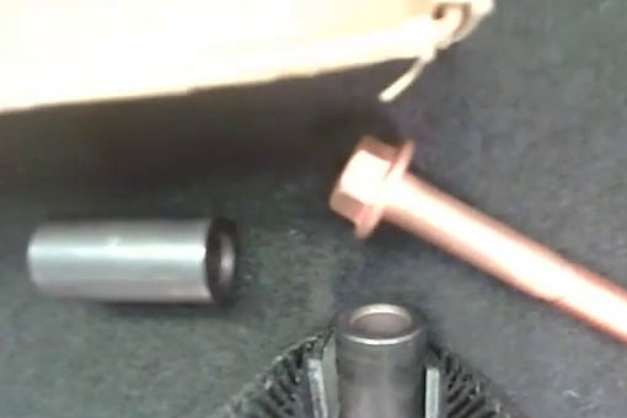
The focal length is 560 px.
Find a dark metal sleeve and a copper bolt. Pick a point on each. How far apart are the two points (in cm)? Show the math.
Dark metal sleeve: pixel (173, 261), depth ≈ 11.2 cm
Copper bolt: pixel (375, 189), depth ≈ 10.8 cm
Offset across the image ≈ 4.3 cm
Depth offset = 11.2 - 10.8 = 0.4 cm
Distance = √(offset across the image² + depth offset²) = √(4.3² + 0.4²) = 4.3 cm
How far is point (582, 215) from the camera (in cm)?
12.0
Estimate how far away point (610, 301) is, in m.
0.118
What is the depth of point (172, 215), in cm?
13.0
